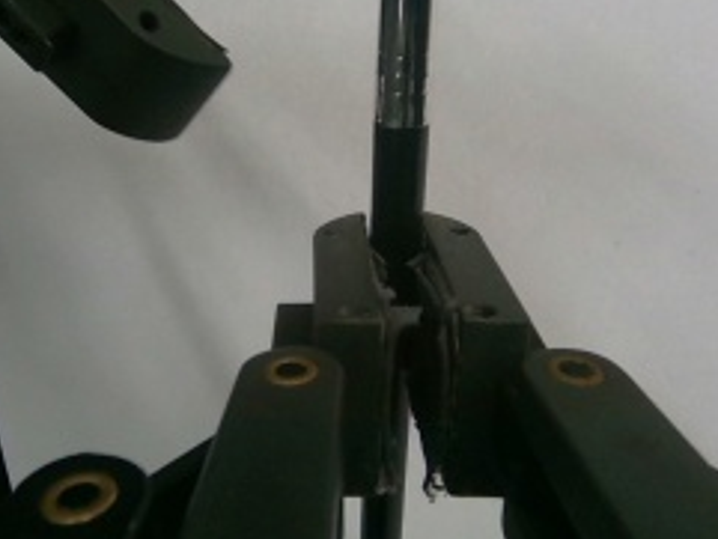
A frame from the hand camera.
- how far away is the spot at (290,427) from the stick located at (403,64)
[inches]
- My estimate is 2.1 in.
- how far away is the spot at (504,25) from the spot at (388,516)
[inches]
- My estimate is 9.1 in.
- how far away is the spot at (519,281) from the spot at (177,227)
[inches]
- My estimate is 4.7 in.
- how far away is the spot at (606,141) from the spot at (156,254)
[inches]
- My estimate is 6.7 in.
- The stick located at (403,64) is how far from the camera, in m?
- The stick located at (403,64) sits about 0.090 m away.
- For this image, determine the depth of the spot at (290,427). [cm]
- Maybe 6.4 cm.
